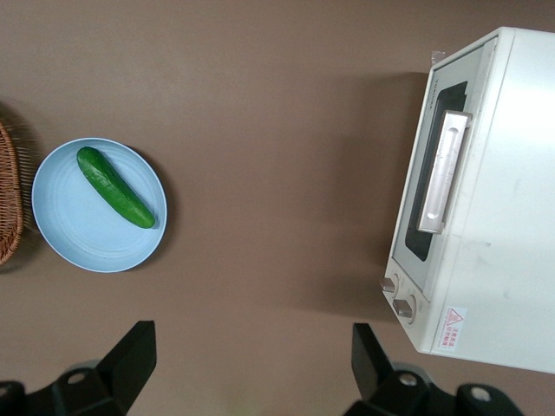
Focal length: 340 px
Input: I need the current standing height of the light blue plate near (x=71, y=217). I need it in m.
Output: 0.018 meters
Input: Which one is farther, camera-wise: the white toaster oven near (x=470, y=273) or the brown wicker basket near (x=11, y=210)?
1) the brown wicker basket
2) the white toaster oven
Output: 1)
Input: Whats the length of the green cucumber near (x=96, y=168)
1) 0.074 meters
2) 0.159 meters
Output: 2)
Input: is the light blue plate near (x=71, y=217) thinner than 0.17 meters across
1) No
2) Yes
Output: 1)
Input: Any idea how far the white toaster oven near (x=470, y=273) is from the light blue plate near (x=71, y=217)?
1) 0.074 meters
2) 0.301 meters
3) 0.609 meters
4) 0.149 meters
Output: 3)
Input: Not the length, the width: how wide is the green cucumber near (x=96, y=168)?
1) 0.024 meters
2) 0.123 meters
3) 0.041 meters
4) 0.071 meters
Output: 3)
